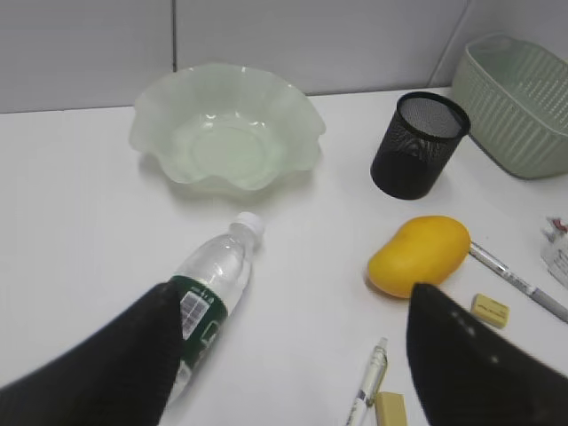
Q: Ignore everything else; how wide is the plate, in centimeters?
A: 20.7
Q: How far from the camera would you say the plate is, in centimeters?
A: 55.6
